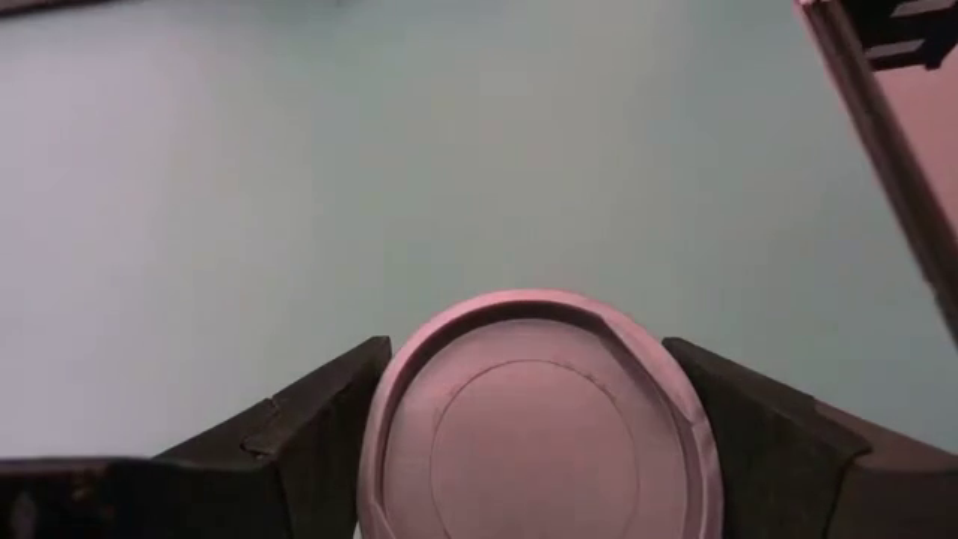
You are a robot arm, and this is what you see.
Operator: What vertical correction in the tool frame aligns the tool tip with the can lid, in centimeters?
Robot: 0.5 cm down
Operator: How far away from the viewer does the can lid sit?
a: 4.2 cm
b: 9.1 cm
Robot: b
